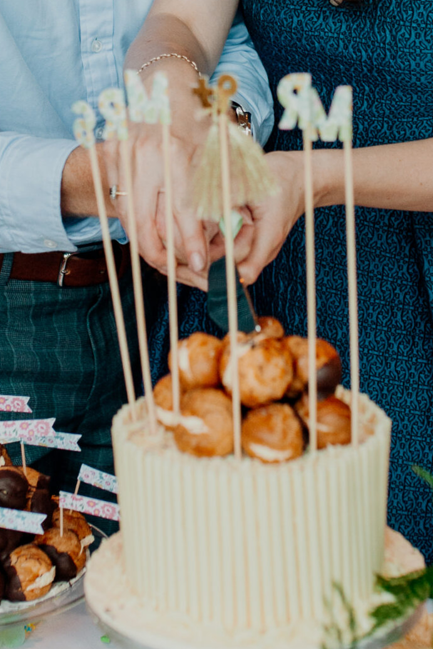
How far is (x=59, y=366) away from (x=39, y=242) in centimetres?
29

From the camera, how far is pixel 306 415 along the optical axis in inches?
40.5

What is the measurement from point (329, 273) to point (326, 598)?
69 cm

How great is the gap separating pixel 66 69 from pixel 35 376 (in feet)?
1.22

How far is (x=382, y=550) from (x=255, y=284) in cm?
75

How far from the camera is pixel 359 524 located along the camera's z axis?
3.30 ft

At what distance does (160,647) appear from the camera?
38.4 inches

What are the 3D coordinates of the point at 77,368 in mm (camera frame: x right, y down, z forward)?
(-169, 52, 1738)

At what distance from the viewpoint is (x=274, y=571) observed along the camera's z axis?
979mm

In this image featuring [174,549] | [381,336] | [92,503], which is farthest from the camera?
[381,336]

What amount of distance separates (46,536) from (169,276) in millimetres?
409

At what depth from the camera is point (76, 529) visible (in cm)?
139

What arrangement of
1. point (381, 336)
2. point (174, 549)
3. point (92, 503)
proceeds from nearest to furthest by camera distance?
point (174, 549), point (92, 503), point (381, 336)

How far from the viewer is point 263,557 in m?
0.97

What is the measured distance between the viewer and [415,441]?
1.63 m

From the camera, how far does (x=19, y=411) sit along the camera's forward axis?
1.47 m

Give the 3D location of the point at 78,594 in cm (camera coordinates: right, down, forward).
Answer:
(-13, 24, 133)

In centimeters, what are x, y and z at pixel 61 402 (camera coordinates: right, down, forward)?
(-19, 9, 175)

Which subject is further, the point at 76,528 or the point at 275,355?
the point at 76,528

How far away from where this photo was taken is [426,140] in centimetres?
141

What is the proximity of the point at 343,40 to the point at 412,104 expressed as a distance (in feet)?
0.34

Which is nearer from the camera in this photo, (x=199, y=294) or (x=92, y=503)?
(x=92, y=503)

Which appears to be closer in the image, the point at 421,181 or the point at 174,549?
the point at 174,549
